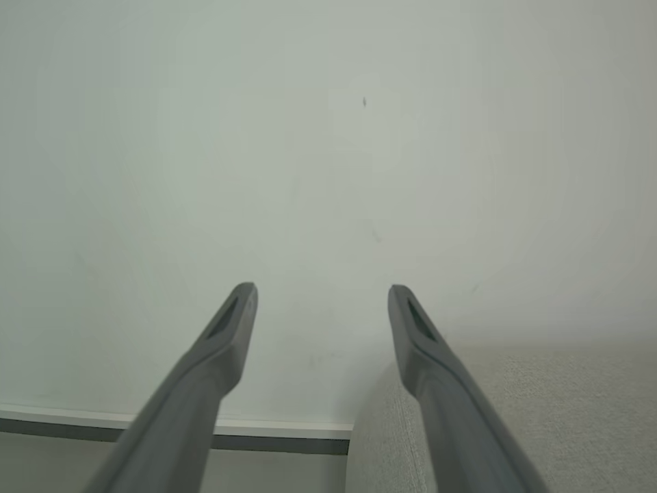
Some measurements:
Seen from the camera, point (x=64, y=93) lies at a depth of 416 mm.
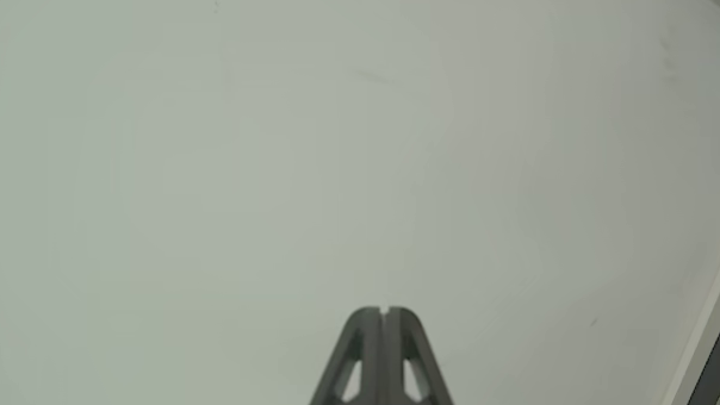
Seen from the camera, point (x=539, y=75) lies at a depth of 552 mm.
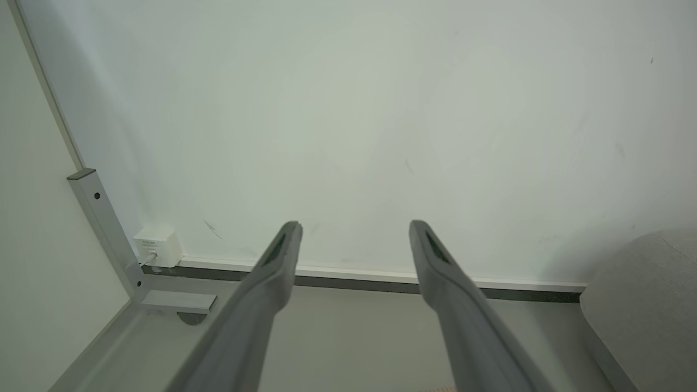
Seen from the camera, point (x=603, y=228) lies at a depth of 611 mm.
